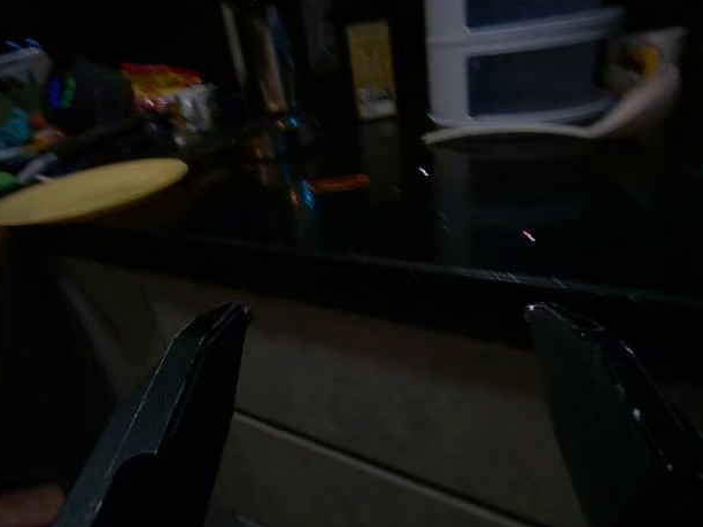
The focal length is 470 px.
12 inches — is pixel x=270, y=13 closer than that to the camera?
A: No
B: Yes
A
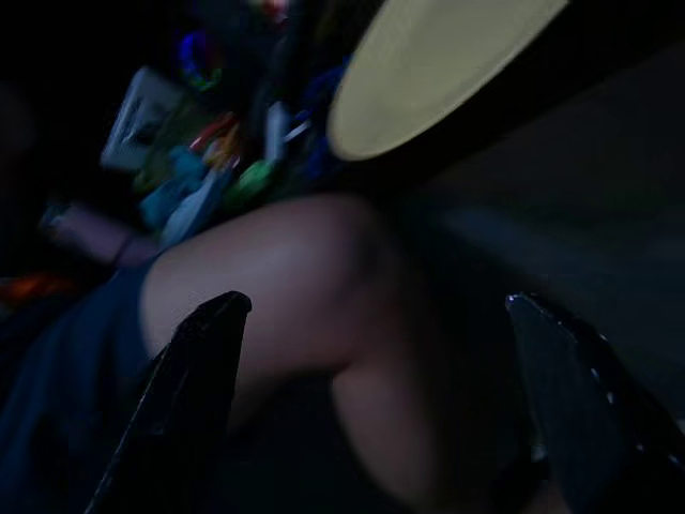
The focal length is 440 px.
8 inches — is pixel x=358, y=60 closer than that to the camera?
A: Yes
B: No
B
